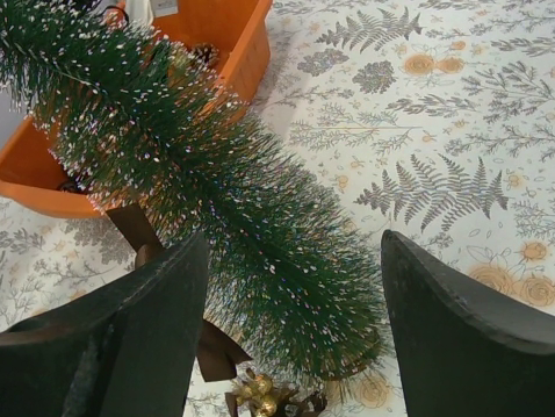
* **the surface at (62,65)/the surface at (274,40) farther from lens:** the surface at (274,40)
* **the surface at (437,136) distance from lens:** 20 in
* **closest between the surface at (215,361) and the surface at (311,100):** the surface at (215,361)
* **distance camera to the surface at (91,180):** 9 in
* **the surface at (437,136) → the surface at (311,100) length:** 7 in
